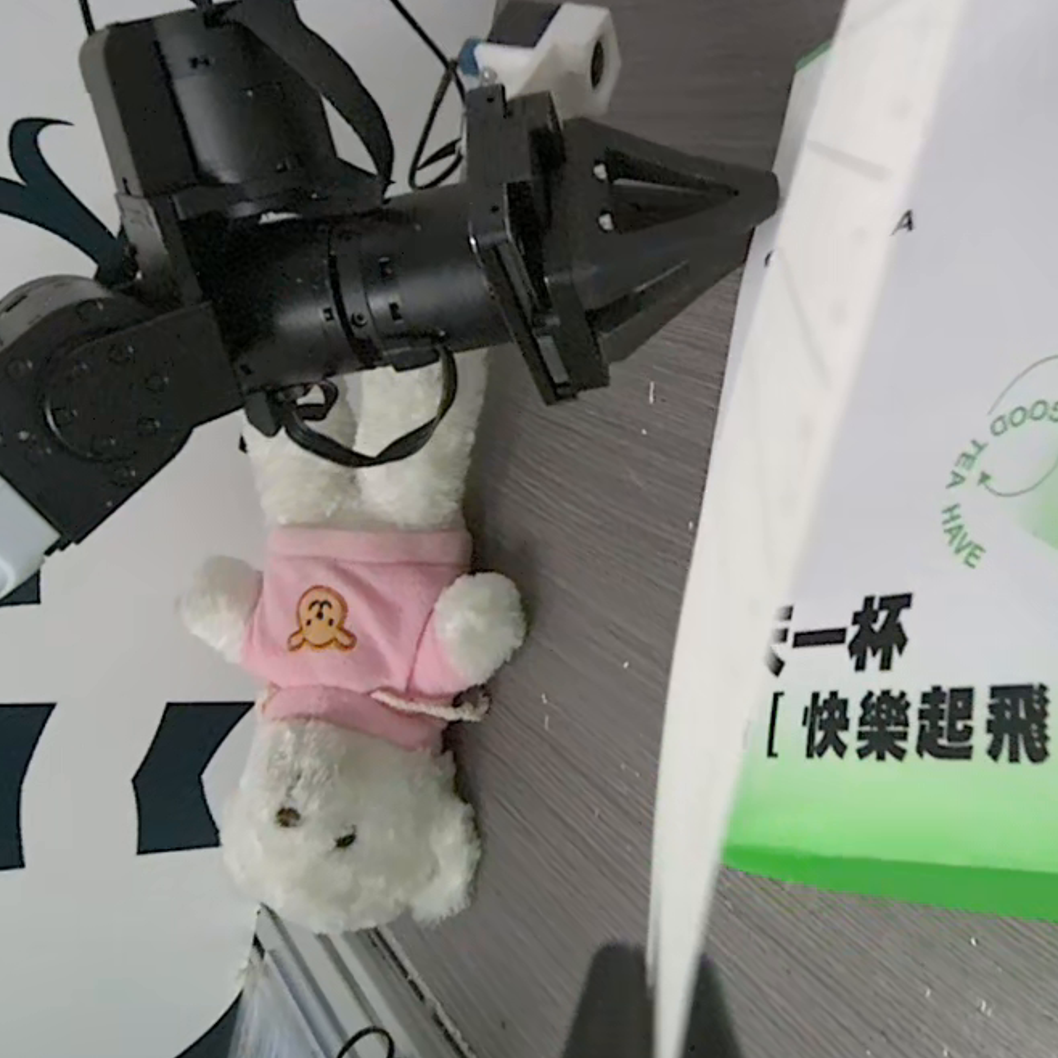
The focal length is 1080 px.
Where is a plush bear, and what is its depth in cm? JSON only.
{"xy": [370, 627], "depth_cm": 56.6}
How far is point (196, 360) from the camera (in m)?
0.344
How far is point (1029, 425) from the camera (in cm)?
26.4
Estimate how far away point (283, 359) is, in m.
0.372
